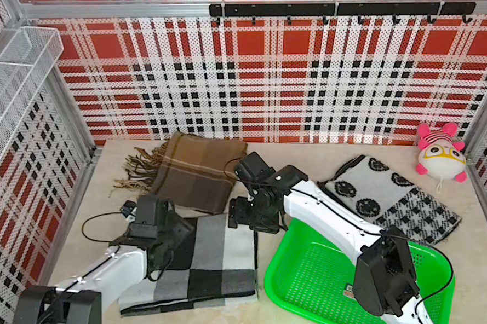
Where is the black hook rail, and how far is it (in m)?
(289, 11), 0.899 m
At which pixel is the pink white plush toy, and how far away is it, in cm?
(442, 156), 110.9 cm
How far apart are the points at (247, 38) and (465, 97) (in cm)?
64.4
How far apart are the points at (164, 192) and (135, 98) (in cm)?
29.4
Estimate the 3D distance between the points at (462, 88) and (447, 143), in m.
0.156
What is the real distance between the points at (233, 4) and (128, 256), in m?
0.608
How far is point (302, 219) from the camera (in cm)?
71.7
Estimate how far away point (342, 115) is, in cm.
122.5
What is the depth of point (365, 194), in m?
1.068
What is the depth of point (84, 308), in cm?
46.2
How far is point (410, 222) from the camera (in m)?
1.012
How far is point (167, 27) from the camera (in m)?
0.976
